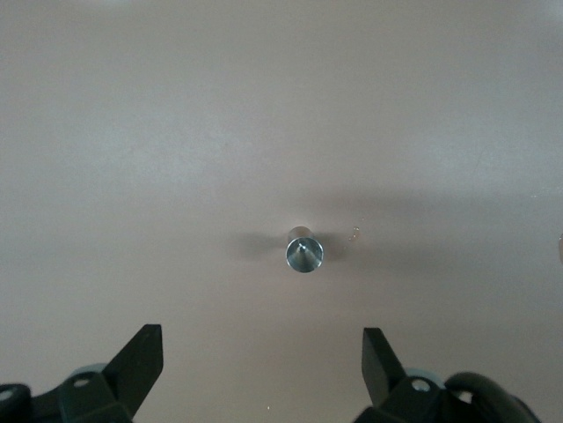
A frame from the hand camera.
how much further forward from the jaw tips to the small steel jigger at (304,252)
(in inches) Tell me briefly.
11.0 inches more.

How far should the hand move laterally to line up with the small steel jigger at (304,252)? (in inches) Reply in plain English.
For the small steel jigger at (304,252): 1.4 inches to the right.

